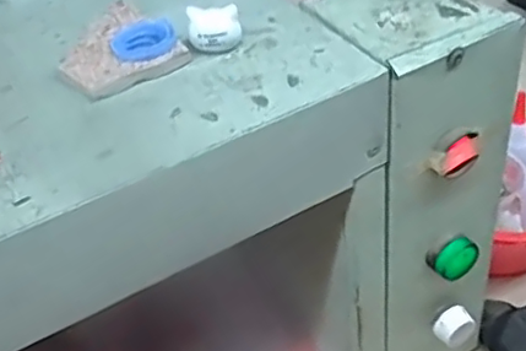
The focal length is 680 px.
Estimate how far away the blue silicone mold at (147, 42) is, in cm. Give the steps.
Edge pixels: (112, 51), (174, 30)
True span ≈ 3.2 cm
Span in pixels = sqrt((174 - 112)^2 + (51 - 30)^2) = 65 px
Depth = focal length * true span / span in pixels = 680 * 3.2 / 65 = 33.5 cm
